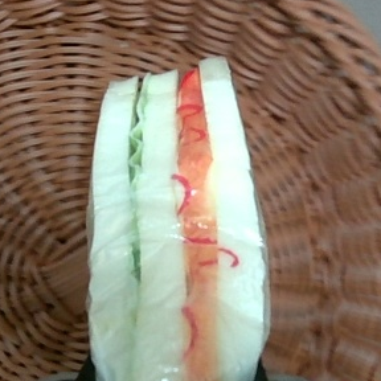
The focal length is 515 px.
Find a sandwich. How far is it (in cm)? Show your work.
Location: (176, 246)
Endpoints: (90, 278), (267, 278)
Span in pixels = 267 - 90 = 177 px
True span ~ 4.7 cm
Depth = focal length * true span / span in pixels = 515 * 4.7 / 177 = 13.7 cm
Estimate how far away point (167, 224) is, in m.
0.14
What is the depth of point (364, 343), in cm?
22.2
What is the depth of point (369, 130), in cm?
20.3
